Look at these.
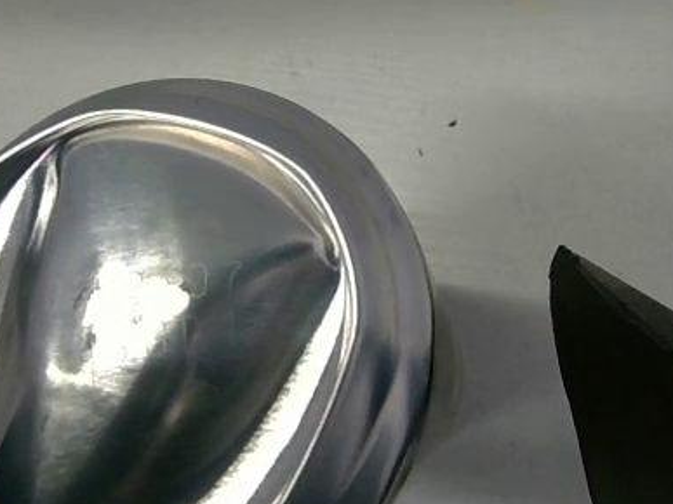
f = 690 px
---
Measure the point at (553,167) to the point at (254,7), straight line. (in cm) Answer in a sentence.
Measured point to point, the point at (553,167) and the point at (254,7) are 11.3 centimeters apart.
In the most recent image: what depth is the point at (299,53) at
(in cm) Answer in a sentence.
Measured from the camera, the point at (299,53) is 22.2 centimeters away.
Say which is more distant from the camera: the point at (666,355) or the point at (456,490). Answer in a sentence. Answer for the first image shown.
Between the point at (666,355) and the point at (456,490), the more distant from the lens is the point at (456,490).
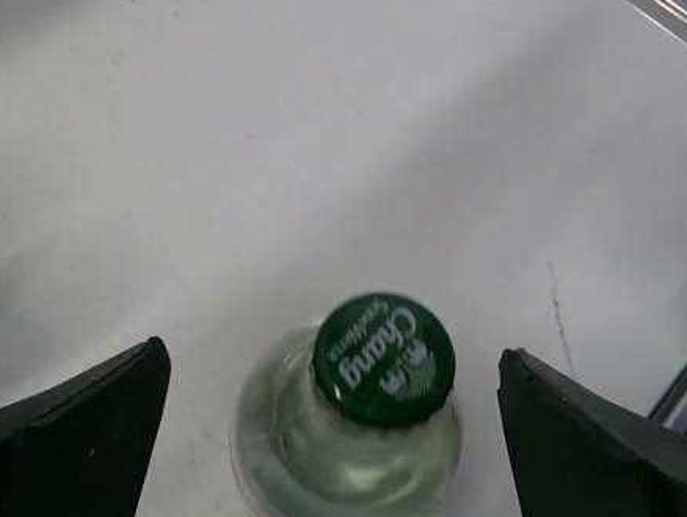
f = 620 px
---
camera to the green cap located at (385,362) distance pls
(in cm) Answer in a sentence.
The depth at the green cap located at (385,362) is 11.1 centimeters.
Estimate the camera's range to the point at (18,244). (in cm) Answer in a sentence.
The depth of the point at (18,244) is 29.4 centimeters.
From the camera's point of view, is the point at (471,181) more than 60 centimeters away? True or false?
false
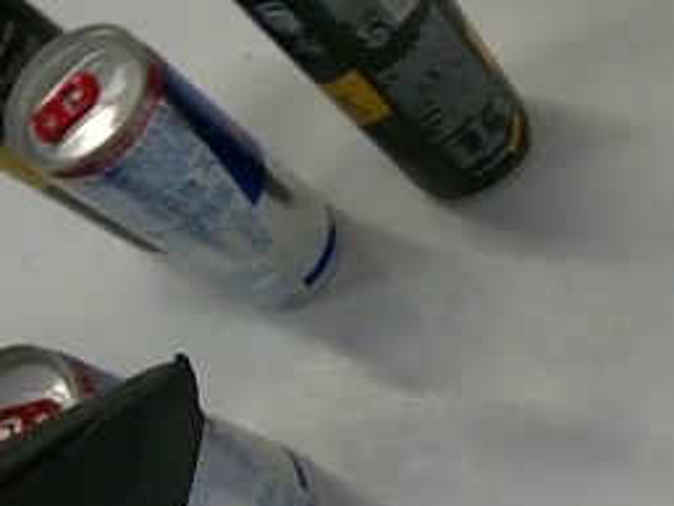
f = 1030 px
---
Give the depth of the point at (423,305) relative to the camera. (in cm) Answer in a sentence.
The photo places the point at (423,305) at a depth of 40.5 centimeters.
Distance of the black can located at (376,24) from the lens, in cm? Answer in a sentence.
The depth at the black can located at (376,24) is 31.9 centimeters.
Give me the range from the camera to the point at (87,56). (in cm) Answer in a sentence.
The point at (87,56) has a depth from the camera of 34.2 centimeters.
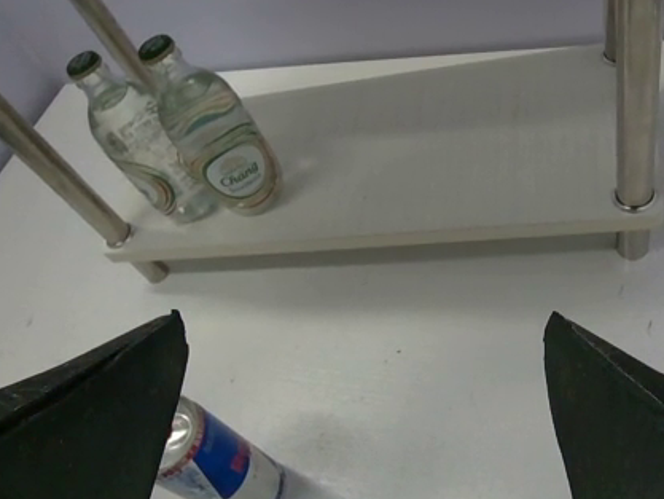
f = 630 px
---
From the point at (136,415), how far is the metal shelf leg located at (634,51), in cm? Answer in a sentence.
The vector from the point at (136,415) to the metal shelf leg located at (634,51) has a length of 32.4 centimeters.
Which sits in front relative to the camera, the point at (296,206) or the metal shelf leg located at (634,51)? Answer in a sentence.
Of the point at (296,206) and the metal shelf leg located at (634,51), the camera is closer to the metal shelf leg located at (634,51).
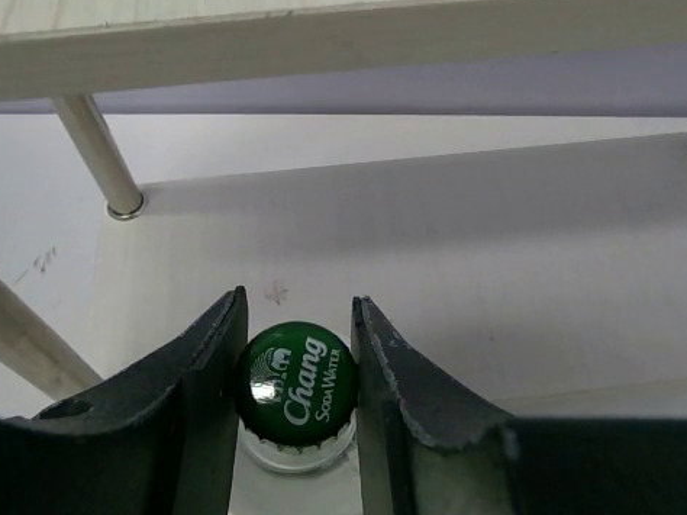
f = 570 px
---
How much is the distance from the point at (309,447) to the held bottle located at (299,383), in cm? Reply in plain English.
Straight-line distance, the point at (309,447) to the held bottle located at (299,383): 1.3 centimeters.
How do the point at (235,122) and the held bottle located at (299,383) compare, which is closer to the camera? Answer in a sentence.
Depth-wise, of the point at (235,122) and the held bottle located at (299,383), the nearer is the held bottle located at (299,383).
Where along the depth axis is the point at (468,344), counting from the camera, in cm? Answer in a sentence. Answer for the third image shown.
From the lens, the point at (468,344) is about 39.0 centimeters away.
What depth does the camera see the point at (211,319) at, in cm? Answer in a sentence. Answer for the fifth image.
The depth of the point at (211,319) is 12.1 centimeters.
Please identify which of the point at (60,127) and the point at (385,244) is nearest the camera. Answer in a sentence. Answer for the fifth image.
Of the point at (60,127) and the point at (385,244), nearest the camera position is the point at (385,244).
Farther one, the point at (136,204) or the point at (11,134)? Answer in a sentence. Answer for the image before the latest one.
Depth comparison of the point at (136,204) and the point at (11,134): the farther is the point at (136,204).
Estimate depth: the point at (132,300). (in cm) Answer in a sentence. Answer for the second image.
Along the camera's viewing axis, the point at (132,300) is 28.7 centimeters out.
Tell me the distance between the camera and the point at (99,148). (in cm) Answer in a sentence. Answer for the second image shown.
The point at (99,148) lies at roughly 32.4 centimeters from the camera.
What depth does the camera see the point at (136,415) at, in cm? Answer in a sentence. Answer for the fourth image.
The range from the camera to the point at (136,415) is 12.4 centimeters.
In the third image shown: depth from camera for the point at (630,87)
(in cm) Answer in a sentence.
The point at (630,87) sits 39.7 centimeters from the camera.
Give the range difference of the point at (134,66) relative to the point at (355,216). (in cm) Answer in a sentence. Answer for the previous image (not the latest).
The offset in depth of the point at (134,66) relative to the point at (355,216) is 10.5 centimeters.
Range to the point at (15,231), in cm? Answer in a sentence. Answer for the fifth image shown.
The distance from the camera to the point at (15,231) is 48.9 centimeters.
